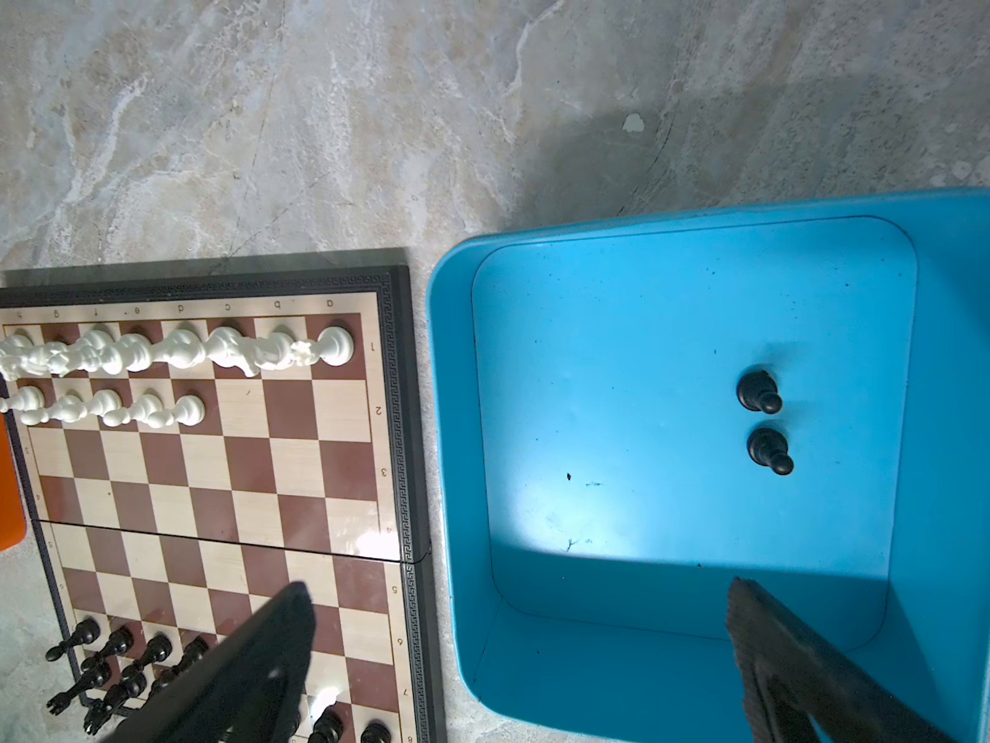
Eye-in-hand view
1. Relative to the black pawn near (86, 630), does the gripper go away from or toward it when sliding slightly right in the camera's view?
Away from
2. On which side should I place a label so it stays clear of the board near (181, 519), right or left?
Right
3. Would shifting the gripper to the left, as the camera sees it, shrink its sideways misalignment with the black pawn?
Yes
4. Suppose a fan blew on the board near (181, 519) from the side that faces away from the centre of the picture. Which way would it get pushed, left or right?
Right
